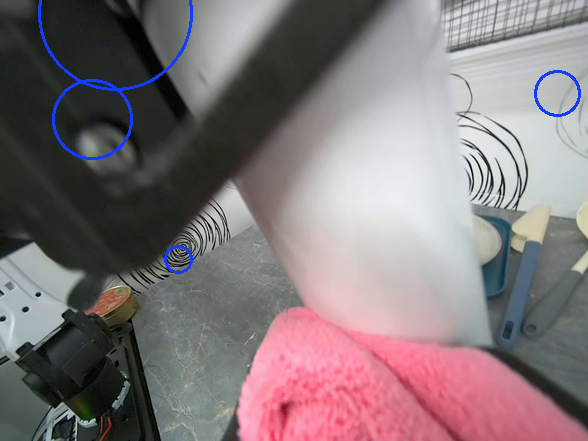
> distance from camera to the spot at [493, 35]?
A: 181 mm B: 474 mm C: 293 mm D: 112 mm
B
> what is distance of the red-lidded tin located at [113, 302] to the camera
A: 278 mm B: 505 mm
B
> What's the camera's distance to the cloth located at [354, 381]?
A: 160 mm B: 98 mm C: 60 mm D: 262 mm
C
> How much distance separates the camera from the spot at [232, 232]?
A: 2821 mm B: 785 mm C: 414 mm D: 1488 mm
B
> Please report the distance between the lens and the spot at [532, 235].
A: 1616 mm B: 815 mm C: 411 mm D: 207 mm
C
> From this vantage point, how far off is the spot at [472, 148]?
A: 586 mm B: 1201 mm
A
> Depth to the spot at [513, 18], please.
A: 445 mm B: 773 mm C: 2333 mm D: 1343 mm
A
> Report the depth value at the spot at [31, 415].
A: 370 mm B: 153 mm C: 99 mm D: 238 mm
A
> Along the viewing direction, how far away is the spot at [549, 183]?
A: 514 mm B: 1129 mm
A
